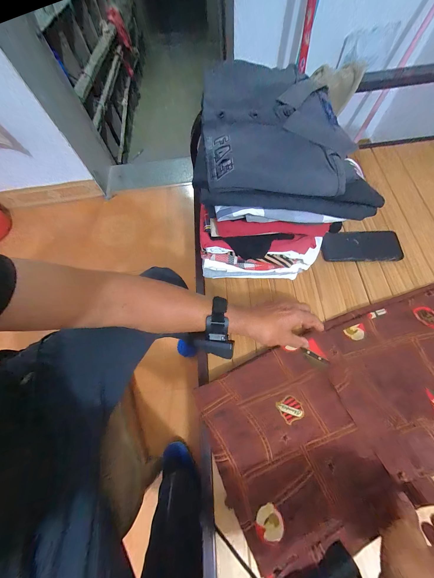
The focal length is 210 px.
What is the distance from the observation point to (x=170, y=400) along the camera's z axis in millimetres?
745

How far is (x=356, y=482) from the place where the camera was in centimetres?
31.6

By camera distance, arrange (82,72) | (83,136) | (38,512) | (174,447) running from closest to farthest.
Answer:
(38,512), (174,447), (83,136), (82,72)

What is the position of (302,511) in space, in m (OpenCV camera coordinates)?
(0.127, 0.332, 0.311)

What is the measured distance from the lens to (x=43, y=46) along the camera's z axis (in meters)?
0.700

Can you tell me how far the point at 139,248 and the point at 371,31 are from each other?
1.157m

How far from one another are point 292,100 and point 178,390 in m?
0.842

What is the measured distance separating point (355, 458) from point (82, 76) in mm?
1778

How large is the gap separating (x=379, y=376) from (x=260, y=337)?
9.17 inches

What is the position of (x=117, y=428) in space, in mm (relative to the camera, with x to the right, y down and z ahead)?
(-244, 341, 512)

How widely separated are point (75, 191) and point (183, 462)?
129.1 centimetres

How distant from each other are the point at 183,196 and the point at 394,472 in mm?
1223

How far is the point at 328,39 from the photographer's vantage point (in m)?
0.652

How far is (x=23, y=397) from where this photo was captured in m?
0.351

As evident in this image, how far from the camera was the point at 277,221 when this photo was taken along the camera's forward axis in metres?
0.313

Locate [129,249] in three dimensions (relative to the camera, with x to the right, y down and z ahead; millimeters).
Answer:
(-445, -201, 1068)

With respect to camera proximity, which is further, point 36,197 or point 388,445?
point 36,197

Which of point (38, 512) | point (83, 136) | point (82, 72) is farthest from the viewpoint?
point (82, 72)

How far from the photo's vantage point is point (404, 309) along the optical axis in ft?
1.378

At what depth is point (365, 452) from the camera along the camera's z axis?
0.324 m

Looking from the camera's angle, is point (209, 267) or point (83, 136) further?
point (83, 136)

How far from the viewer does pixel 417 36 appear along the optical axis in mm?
647

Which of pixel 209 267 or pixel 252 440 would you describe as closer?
pixel 252 440
